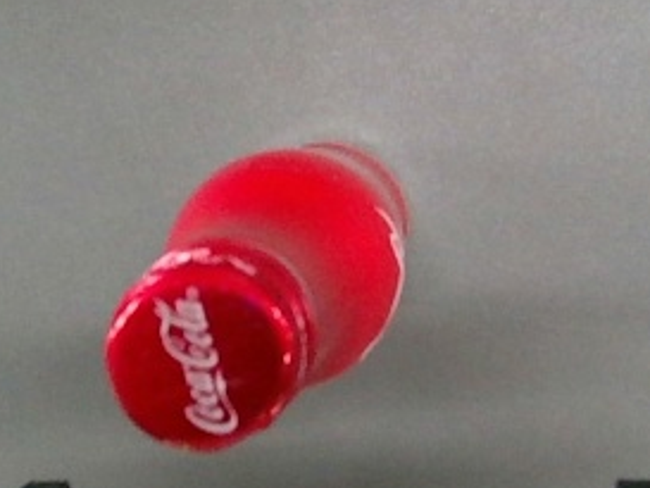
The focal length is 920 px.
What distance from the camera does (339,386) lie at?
0.310 meters

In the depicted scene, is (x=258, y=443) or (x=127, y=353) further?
(x=258, y=443)

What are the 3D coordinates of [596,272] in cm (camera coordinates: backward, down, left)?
(-29.8, 0.9, -9.0)

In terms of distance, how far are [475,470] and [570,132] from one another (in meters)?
0.117

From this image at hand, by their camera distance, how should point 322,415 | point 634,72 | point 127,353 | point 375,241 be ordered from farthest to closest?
1. point 322,415
2. point 634,72
3. point 375,241
4. point 127,353

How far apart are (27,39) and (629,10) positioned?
196mm

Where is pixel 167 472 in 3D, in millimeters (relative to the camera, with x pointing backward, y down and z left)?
(-318, 76, 52)

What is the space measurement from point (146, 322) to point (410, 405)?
0.210m

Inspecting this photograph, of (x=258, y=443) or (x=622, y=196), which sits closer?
(x=622, y=196)

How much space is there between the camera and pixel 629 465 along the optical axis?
0.306 metres

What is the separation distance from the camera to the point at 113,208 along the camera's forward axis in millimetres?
308

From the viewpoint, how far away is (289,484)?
316 millimetres

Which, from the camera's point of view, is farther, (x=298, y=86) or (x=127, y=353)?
(x=298, y=86)

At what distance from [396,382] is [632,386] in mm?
79

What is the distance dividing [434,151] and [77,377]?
141mm

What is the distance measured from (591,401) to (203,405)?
0.221m

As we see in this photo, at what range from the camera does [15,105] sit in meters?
0.306

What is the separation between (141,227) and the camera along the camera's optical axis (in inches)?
12.12

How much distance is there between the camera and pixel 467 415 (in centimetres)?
30.8

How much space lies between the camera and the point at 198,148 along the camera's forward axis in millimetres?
303

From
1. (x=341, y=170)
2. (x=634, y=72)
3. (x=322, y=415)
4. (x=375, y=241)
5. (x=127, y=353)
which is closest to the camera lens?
(x=127, y=353)

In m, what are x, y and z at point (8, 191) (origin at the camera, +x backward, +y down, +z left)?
(-0.310, -0.018, 0.104)

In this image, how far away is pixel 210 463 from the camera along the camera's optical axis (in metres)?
0.317
